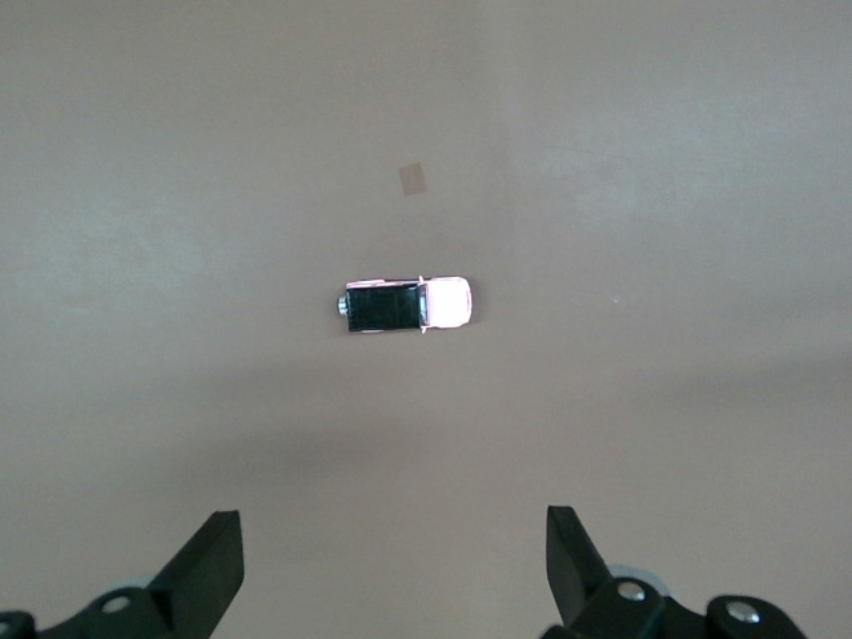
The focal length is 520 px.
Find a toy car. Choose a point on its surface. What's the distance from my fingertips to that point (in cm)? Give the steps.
Where the fingertips would meet: pixel (397, 520), depth ≈ 16.4 cm
Toy car: pixel (435, 302), depth ≈ 52.2 cm
Forward = object depth − fingertip depth = 52.2 − 16.4 = 35.8 cm
Right of the fingertips ≈ 1.6 cm
Down from the fingertips ≈ -8.5 cm
Straight-line distance = √(forward² + right² + down²) = √(35.8² + 1.6² + (-8.5)²) = 36.8 cm
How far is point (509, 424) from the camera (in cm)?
56.0
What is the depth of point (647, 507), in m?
0.566
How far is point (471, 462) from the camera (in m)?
0.567
